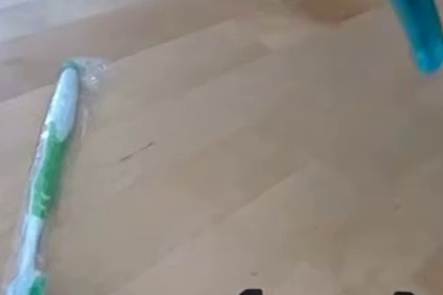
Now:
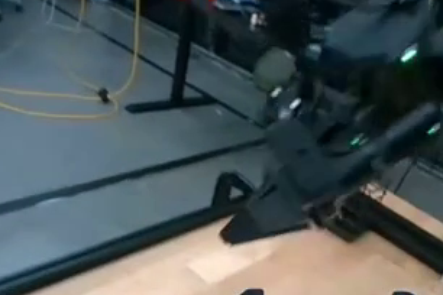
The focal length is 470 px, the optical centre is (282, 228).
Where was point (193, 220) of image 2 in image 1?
out of view
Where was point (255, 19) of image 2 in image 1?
out of view
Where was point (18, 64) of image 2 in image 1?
out of view
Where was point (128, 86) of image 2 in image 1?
out of view
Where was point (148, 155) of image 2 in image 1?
out of view
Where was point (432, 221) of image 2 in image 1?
out of view
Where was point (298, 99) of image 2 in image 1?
moved
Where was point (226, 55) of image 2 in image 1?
out of view
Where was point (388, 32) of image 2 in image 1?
moved
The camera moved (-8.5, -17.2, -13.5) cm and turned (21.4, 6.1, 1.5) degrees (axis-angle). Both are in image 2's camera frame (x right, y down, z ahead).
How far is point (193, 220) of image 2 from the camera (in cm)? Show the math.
Match in image 1: out of view, so can't triangulate
Estimated depth ≈ 68.4 cm
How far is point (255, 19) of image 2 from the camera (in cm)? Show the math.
Match in image 1: out of view, so can't triangulate
Estimated depth ≈ 233.5 cm
